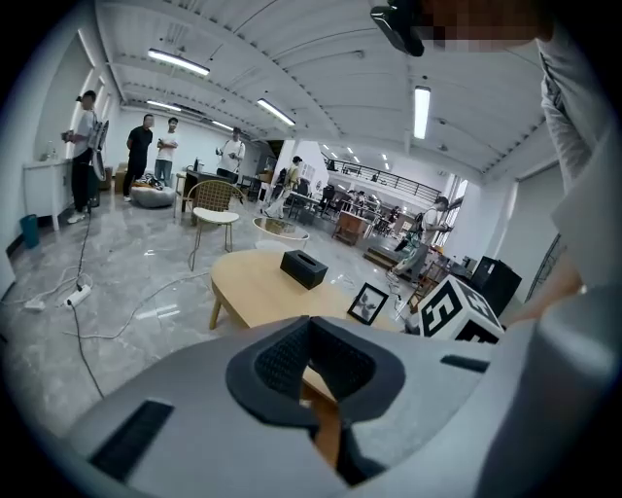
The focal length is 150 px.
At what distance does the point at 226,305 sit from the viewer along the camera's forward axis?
464 millimetres

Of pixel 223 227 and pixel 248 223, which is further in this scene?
pixel 248 223

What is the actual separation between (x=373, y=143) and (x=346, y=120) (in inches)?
36.60

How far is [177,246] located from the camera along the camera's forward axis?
4.135ft

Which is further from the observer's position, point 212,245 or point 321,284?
point 212,245

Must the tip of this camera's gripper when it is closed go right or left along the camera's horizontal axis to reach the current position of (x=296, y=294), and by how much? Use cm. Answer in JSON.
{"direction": "left", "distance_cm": 5.2}

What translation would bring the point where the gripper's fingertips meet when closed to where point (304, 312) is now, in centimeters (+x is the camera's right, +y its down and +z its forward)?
(-1.8, 20.6, 40.4)

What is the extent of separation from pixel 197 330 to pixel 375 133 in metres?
4.575

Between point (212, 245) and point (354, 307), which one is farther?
point (212, 245)

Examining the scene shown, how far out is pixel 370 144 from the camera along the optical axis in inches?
127.63

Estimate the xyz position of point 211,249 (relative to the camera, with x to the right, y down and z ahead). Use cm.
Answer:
(-107.3, 7.4, 147.2)

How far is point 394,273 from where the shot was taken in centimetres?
271.6

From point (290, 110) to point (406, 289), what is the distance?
195.61 inches

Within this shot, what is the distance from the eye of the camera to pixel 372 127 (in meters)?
2.761

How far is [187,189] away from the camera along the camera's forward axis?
75.91 inches

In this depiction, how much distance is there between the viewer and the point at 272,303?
1.658 feet

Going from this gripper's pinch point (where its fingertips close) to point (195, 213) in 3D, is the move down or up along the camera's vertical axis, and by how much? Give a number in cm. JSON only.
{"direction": "up", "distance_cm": 29.3}

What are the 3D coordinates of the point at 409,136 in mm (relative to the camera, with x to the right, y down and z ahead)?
(2015, -2096, 2157)

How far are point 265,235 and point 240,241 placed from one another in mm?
829

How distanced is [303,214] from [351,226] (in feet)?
5.515

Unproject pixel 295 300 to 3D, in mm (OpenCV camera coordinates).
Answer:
(-46, 230, 565)

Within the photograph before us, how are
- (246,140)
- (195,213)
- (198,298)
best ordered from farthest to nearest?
(246,140) → (195,213) → (198,298)

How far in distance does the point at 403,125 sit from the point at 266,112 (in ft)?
11.895

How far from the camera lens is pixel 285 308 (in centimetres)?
50.3

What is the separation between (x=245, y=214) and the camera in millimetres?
3305

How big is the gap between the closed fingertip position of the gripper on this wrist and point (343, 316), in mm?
526

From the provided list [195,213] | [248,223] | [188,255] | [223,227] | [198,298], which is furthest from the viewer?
[248,223]
